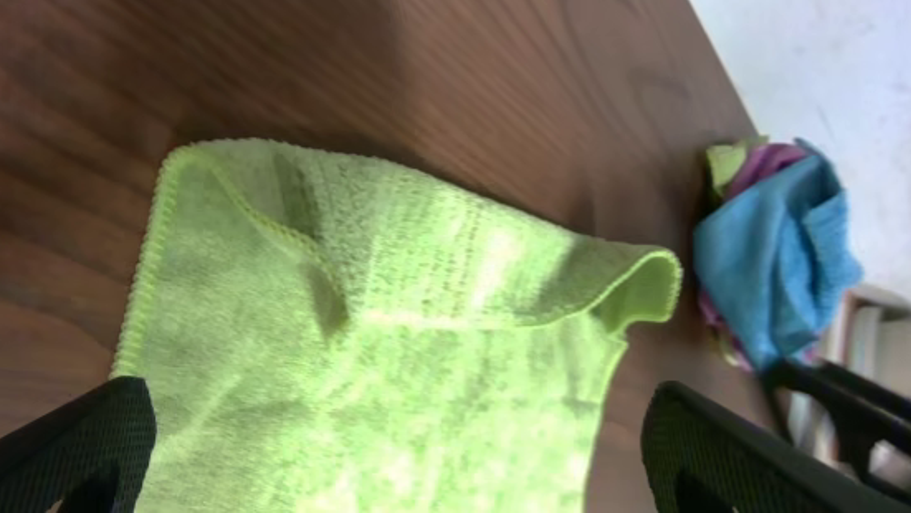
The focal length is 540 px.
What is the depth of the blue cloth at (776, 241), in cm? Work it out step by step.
Real size ≈ 12.8 cm
Edge pixels: (746, 192), (827, 324)
Apparent size = √((827 − 746)² + (324 − 192)²) = 155 px
Depth = focal length × real size ÷ apparent size = 540 × 12.8 ÷ 155 = 44.6 cm
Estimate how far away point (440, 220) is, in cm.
22.5
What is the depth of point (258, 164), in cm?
17.4
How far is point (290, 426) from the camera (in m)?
0.19
